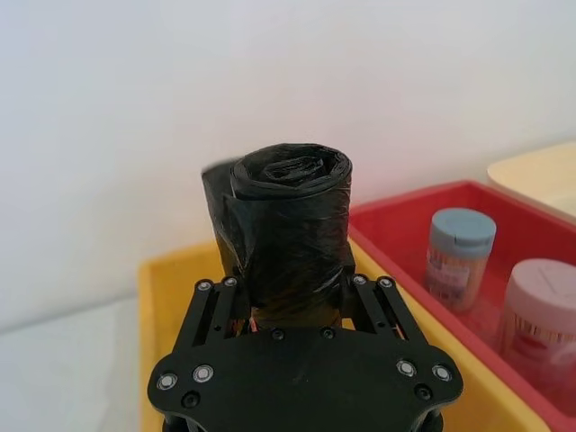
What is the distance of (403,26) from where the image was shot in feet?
1.20

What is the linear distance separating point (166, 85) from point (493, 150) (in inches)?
16.77

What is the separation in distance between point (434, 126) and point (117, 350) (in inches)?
16.57

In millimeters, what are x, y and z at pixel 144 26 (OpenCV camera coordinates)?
(-119, -159, 289)

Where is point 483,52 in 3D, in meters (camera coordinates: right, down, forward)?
(0.230, -0.198, 0.414)

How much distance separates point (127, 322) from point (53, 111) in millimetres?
203

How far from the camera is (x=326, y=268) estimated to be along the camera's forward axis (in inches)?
5.57

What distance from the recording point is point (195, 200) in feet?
1.20

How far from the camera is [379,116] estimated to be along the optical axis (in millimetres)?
400

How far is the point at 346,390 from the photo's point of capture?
0.09 m

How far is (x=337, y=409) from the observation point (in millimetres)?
89

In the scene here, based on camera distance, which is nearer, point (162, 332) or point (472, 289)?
point (162, 332)

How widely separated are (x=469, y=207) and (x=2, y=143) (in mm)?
451

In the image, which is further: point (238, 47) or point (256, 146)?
point (256, 146)

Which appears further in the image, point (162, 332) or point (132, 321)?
point (132, 321)

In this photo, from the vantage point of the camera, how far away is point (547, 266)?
23.6 centimetres

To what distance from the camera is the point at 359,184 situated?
0.43m

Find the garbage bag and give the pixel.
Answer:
[290,211]
